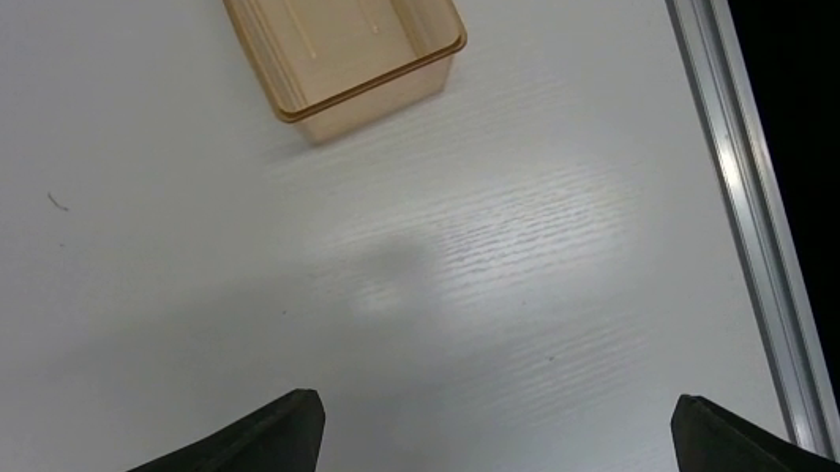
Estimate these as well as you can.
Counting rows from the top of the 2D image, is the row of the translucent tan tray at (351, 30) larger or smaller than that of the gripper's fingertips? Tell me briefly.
The row number is smaller for the translucent tan tray at (351, 30).
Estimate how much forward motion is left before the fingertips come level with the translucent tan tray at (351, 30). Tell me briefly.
Looks like 8.4 in.
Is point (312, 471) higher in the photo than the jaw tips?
No.
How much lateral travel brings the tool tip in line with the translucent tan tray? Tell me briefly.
Probably 2.7 in to the left.
